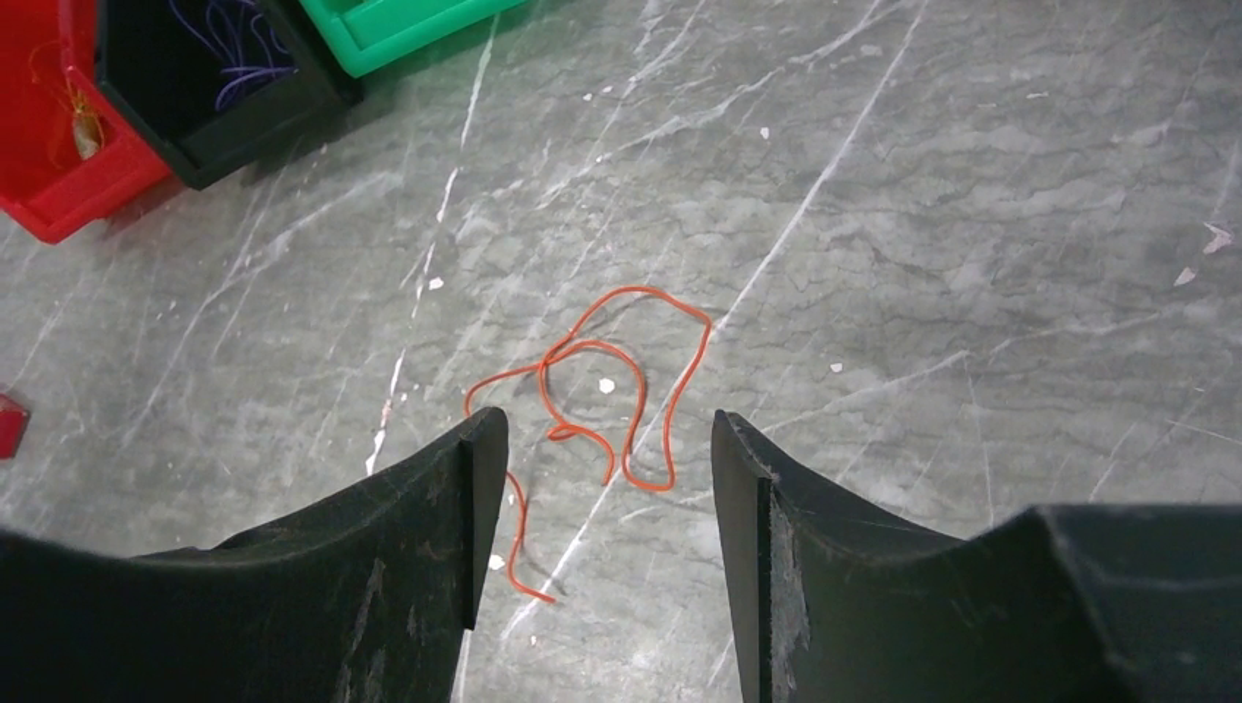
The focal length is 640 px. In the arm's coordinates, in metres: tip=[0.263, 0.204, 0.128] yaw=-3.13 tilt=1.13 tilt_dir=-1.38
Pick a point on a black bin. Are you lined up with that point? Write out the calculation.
Black bin: pixel (161, 81)
Going straight down, the gripper lands at: (726, 456)
Offset right in the picture ≈ -0.311 m
Offset up in the picture ≈ 0.217 m
Picture right, in the arm's axes = (cos(yaw), sin(yaw)) = (cos(-3.13), sin(-3.13)) = (-1.000, -0.012)
Picture up, in the arm's axes = (-sin(yaw), cos(yaw)) = (0.012, -1.000)
Move = offset right · picture right + offset up · picture up = -0.311 · (-1.000, -0.012) + 0.217 · (0.012, -1.000) = (0.314, -0.213) m
Goal = tip + move = (0.263, 0.204) + (0.314, -0.213) = (0.577, -0.009) m
Length of the move = √(0.314² + (-0.213)²) = 0.379 m
Lined up (within 0.02 m)? 0.379 ≥ 0.02, so no
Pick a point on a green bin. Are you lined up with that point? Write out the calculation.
Green bin: pixel (372, 30)
Going straight down, the gripper lands at: (726, 456)
Offset right in the picture ≈ -0.167 m
Offset up in the picture ≈ 0.218 m
Picture right, in the arm's axes = (cos(yaw), sin(yaw)) = (cos(-3.13), sin(-3.13)) = (-1.000, -0.012)
Picture up, in the arm's axes = (-sin(yaw), cos(yaw)) = (0.012, -1.000)
Move = offset right · picture right + offset up · picture up = -0.167 · (-1.000, -0.012) + 0.218 · (0.012, -1.000) = (0.170, -0.216) m
Goal = tip + move = (0.263, 0.204) + (0.170, -0.216) = (0.433, -0.012) m
Length of the move = √(0.170² + (-0.216)²) = 0.275 m
Lined up (within 0.02 m)? 0.275 ≥ 0.02, so no
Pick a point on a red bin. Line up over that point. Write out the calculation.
Red bin: pixel (62, 189)
Going straight down, the gripper lands at: (726, 456)
Offset right in the picture ≈ -0.407 m
Offset up in the picture ≈ 0.170 m
Picture right, in the arm's axes = (cos(yaw), sin(yaw)) = (cos(-3.13), sin(-3.13)) = (-1.000, -0.012)
Picture up, in the arm's axes = (-sin(yaw), cos(yaw)) = (0.012, -1.000)
Move = offset right · picture right + offset up · picture up = -0.407 · (-1.000, -0.012) + 0.170 · (0.012, -1.000) = (0.409, -0.165) m
Goal = tip + move = (0.263, 0.204) + (0.409, -0.165) = (0.672, 0.039) m
Length of the move = √(0.409² + (-0.165)²) = 0.441 m
Lined up already (within 0.02 m)? 0.441 ≥ 0.02, so no
